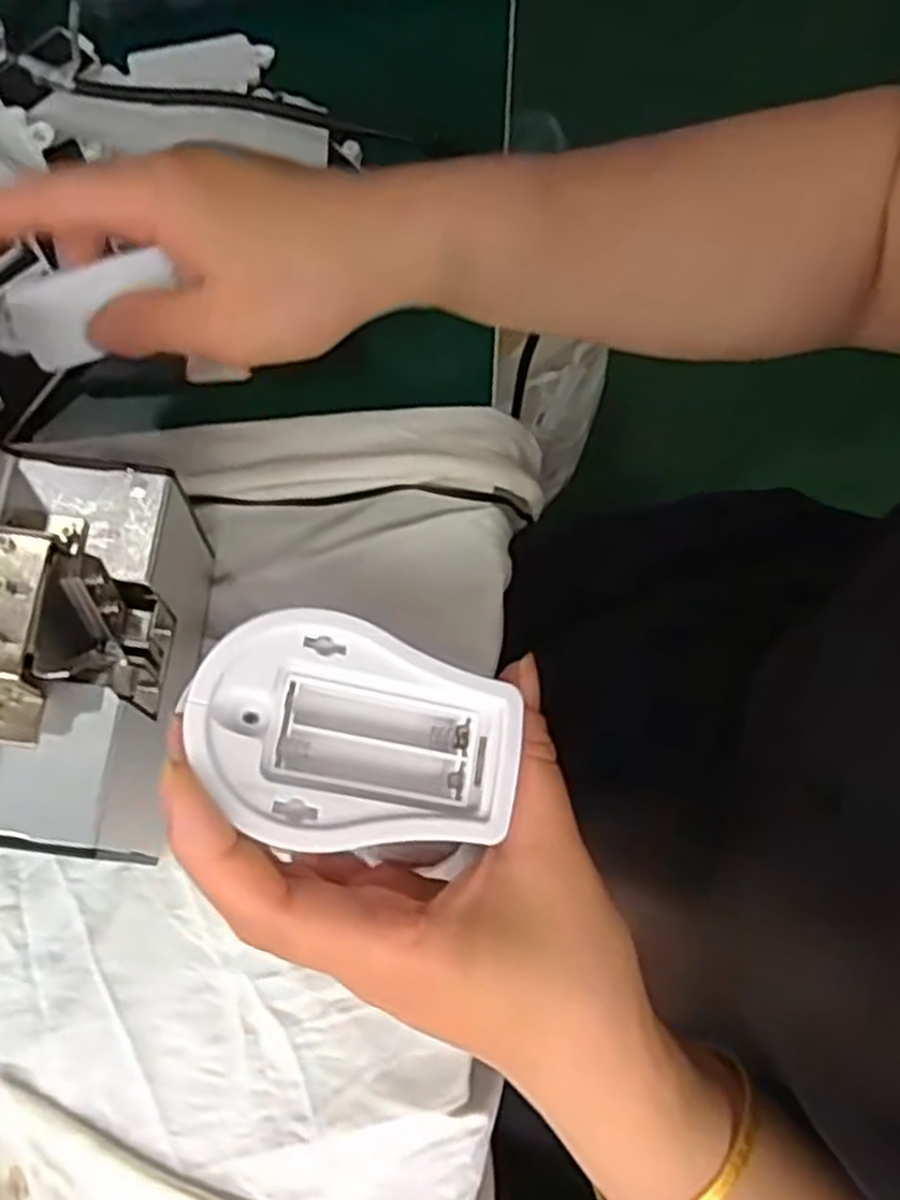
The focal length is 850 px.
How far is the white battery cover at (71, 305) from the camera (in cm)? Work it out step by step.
Edges: (0, 336), (172, 284)
Actual size ≈ 6.7 cm
Size in pixels = √((172 − 0)² + (336 − 284)²) = 180 px
Depth = focal length × actual size ÷ size in pixels = 850 × 6.7 ÷ 180 = 31.6 cm
